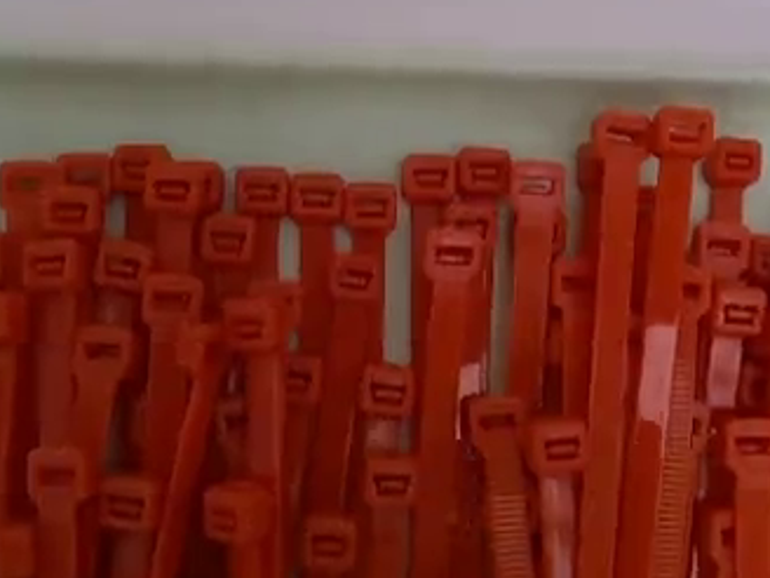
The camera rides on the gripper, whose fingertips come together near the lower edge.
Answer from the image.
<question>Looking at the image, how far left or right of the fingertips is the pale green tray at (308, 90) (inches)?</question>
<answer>Left by 0.5 inches.</answer>
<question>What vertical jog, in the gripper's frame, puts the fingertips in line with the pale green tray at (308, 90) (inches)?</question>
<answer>Up by 1.0 inches.</answer>
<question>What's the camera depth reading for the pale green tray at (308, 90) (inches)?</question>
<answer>6.4 inches.</answer>
